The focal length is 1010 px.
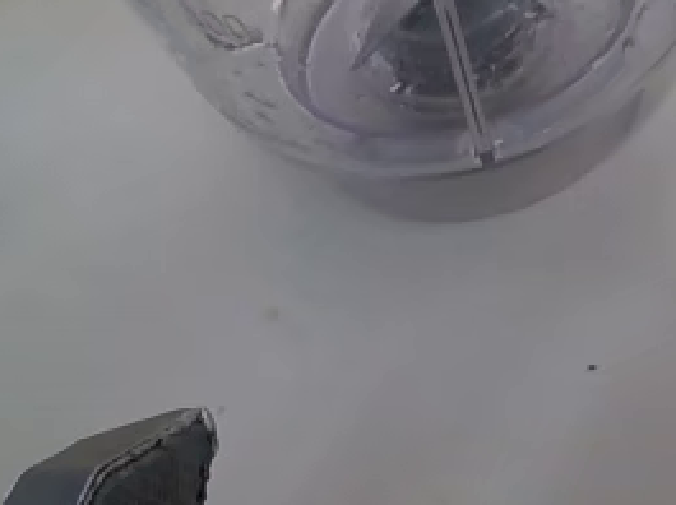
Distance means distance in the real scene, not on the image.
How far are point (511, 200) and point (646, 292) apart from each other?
0.106 ft

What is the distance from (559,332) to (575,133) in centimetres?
4.3

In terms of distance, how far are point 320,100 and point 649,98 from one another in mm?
66

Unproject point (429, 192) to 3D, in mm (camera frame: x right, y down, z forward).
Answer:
(18, -11, 194)

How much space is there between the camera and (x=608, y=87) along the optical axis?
195 millimetres

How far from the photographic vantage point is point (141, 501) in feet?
0.271

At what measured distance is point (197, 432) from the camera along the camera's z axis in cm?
10.0

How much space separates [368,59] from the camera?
21.3cm

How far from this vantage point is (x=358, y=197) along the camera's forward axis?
0.651ft

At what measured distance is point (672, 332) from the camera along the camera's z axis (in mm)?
161

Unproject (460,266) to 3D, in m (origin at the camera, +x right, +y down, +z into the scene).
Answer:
(0.022, 0.003, 0.183)

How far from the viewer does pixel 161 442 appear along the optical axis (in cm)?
9.0

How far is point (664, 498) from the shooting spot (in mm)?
143

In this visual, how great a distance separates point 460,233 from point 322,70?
0.169 ft

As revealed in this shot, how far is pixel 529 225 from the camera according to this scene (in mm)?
183

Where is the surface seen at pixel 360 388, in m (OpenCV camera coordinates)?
(0.004, 0.023, 0.172)
